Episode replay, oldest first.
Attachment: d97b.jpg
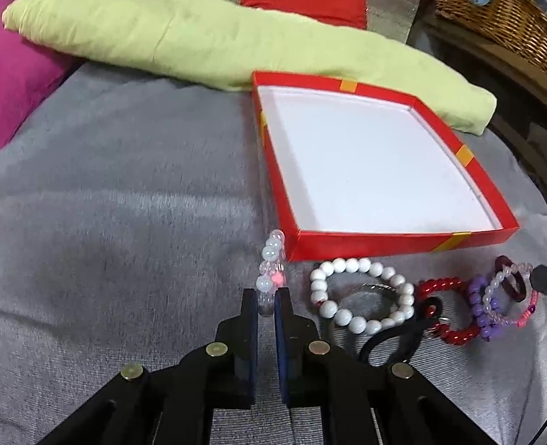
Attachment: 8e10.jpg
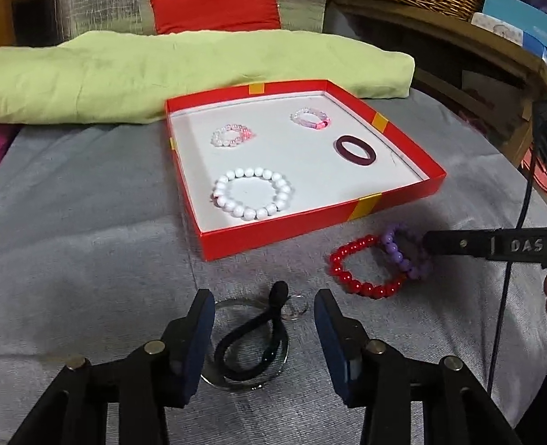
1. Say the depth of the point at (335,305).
Roughly 10.2 cm.
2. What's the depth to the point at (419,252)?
The camera is 21.2 cm from the point at (419,252).
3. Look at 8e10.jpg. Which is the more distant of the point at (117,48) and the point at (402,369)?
I think the point at (117,48).
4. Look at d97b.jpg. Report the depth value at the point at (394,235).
16.4 cm.
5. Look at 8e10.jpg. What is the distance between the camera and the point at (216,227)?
Around 21.2 cm.
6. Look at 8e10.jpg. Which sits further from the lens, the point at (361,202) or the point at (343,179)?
The point at (343,179), I'd say.
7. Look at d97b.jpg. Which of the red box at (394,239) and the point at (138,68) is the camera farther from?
Probably the point at (138,68).
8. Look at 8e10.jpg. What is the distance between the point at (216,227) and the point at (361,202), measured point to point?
About 11.9 cm, straight-line.
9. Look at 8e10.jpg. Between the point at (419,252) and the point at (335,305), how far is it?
Approximately 15.2 cm.
